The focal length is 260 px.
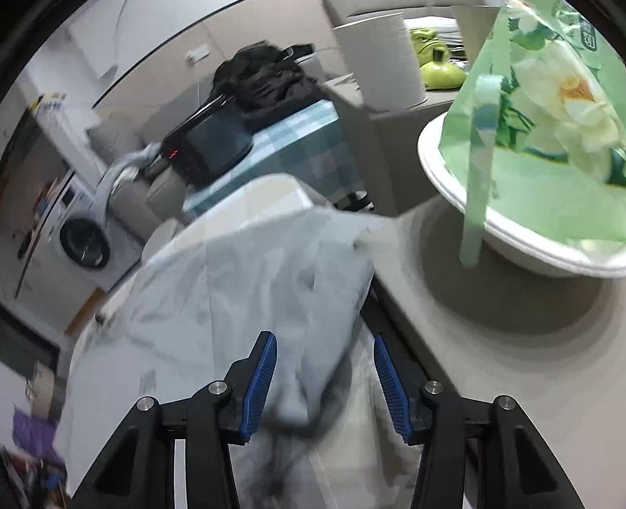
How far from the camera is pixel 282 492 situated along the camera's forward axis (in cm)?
11.2

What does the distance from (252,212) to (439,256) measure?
0.260 metres

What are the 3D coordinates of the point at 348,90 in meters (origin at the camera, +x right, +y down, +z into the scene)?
(0.062, -0.311, 0.409)

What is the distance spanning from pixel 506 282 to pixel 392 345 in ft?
0.224

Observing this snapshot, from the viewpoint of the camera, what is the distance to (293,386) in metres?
0.150

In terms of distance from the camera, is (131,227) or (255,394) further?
(131,227)

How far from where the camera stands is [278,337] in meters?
0.179

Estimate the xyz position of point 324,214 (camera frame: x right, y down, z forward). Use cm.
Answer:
(1.1, -4.0, 25.2)

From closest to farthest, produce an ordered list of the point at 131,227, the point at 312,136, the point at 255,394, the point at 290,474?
the point at 255,394
the point at 290,474
the point at 312,136
the point at 131,227

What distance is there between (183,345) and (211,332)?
0.044m

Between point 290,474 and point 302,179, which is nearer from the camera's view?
point 290,474

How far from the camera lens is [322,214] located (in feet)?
0.827

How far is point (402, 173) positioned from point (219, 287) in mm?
267

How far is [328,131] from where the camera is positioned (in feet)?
2.388

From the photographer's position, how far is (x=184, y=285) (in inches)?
10.58

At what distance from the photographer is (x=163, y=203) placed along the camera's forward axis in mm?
1301

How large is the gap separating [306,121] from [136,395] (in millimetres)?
875

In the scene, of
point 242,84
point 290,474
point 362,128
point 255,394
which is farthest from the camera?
point 242,84

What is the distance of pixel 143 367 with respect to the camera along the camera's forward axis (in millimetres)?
232

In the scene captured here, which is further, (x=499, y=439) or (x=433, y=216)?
(x=433, y=216)

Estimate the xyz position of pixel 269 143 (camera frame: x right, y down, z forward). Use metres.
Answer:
(-0.148, -0.371, 0.789)

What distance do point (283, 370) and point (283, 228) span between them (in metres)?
0.141

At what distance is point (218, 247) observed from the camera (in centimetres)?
26.1
